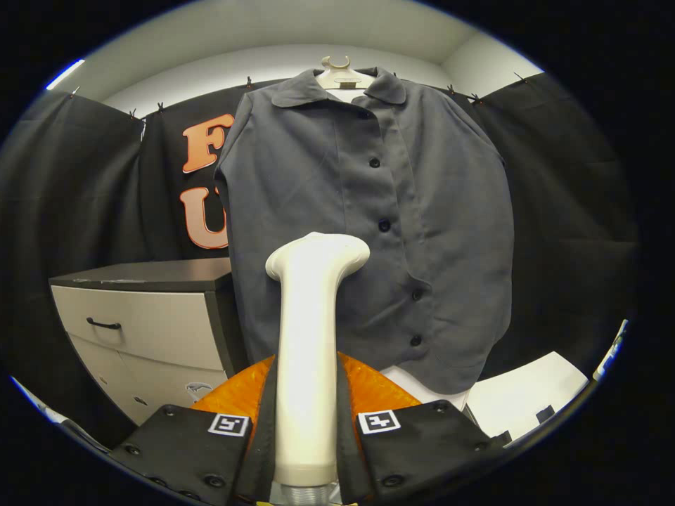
### Find the distance between the cabinet seen at 145,330 and the camera. (in millimetres) Tell me briefly.
Somewhere near 264 mm.

### State how much farther from the camera the spot at pixel 241,95 is than the steamer seen at 309,351. (in millimetres) Tell me briefly.
741 mm farther.

### Which one is closer to the lens, the spot at pixel 433,415 or the shirt seen at 370,225, in this image? Tell me briefly.
the spot at pixel 433,415

### For the spot at pixel 331,126 and the spot at pixel 359,400, whose distance to the camera is larger? Tell me briefly.
Probably the spot at pixel 331,126.

